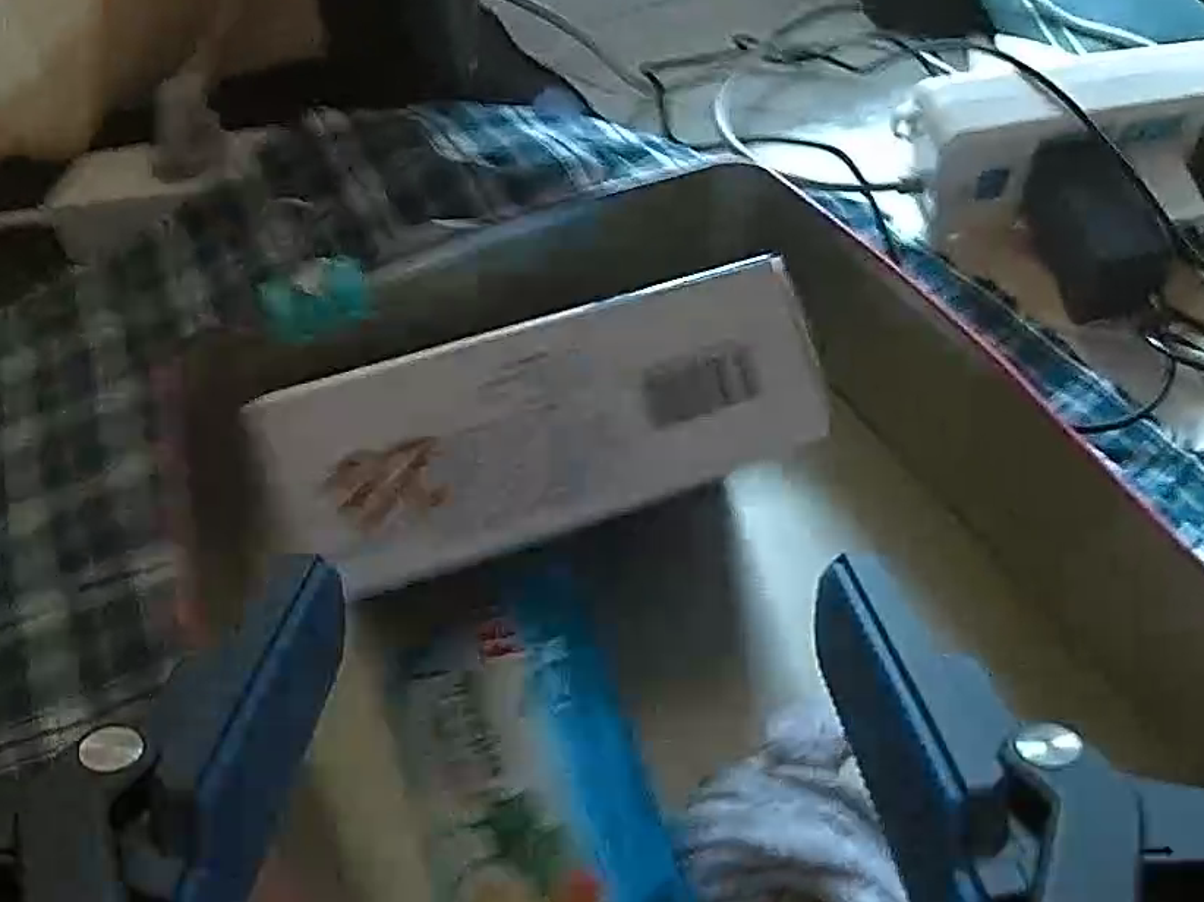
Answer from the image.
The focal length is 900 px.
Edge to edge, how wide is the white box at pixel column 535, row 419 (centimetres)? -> 4.1 cm
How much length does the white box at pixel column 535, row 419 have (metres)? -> 0.114 m
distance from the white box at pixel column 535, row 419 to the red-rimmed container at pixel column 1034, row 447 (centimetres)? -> 11.2 cm
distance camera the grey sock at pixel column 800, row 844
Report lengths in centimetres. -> 13.2 cm
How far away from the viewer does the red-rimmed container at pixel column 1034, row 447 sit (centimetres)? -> 18.3 cm
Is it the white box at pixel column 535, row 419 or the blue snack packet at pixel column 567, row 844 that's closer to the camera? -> the blue snack packet
